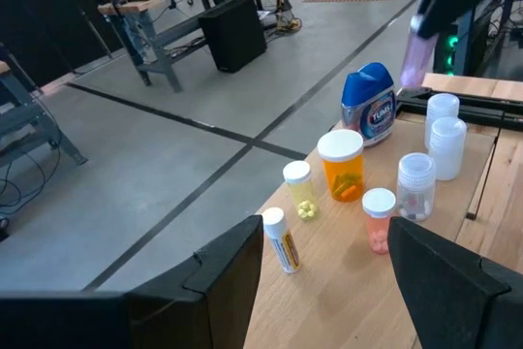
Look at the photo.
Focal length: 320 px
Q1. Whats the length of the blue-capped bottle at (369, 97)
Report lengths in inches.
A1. close to 3.8 inches

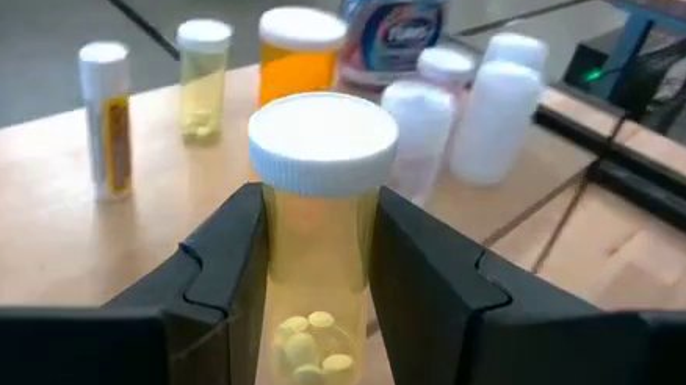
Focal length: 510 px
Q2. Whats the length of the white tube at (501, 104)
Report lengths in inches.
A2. close to 2.7 inches

